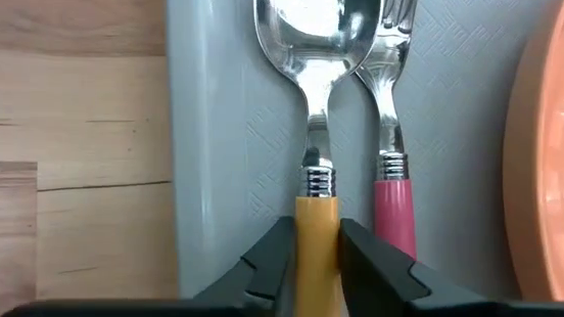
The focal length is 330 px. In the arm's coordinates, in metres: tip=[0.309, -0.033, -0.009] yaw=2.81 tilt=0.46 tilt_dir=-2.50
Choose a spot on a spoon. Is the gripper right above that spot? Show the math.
Spoon: at (315, 25)
Going straight down, the gripper lands at: (321, 234)
Gap right in the picture ≈ -0.007 m
Gap up in the picture ≈ 0.065 m
Picture right, in the arm's axes = (cos(yaw), sin(yaw)) = (cos(2.81), sin(2.81)) = (-0.946, 0.326)
Picture up, in the arm's axes = (-sin(yaw), cos(yaw)) = (-0.326, -0.946)
Move = gap right × picture right + gap up × picture up = -0.007 × (-0.946, 0.326) + 0.065 × (-0.326, -0.946) = (-0.015, -0.064) m
Target = tip + move = (0.309, -0.033) + (-0.015, -0.064) = (0.294, -0.097) m
Length of the move = √((-0.015)² + (-0.064)²) = 0.066 m
Lined up (within 0.02 m)? 0.066 ≥ 0.02, so no
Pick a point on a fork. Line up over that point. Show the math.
Fork: at (380, 69)
Going straight down, the gripper lands at: (321, 234)
Gap right in the picture ≈ 0.016 m
Gap up in the picture ≈ 0.054 m
Picture right, in the arm's axes = (cos(yaw), sin(yaw)) = (cos(2.81), sin(2.81)) = (-0.946, 0.326)
Picture up, in the arm's axes = (-sin(yaw), cos(yaw)) = (-0.326, -0.946)
Move = gap right × picture right + gap up × picture up = 0.016 × (-0.946, 0.326) + 0.054 × (-0.326, -0.946) = (-0.033, -0.046) m
Target = tip + move = (0.309, -0.033) + (-0.033, -0.046) = (0.276, -0.079) m
Length of the move = √((-0.033)² + (-0.046)²) = 0.057 m
Lined up before the move (within 0.02 m)? 0.057 ≥ 0.02, so no
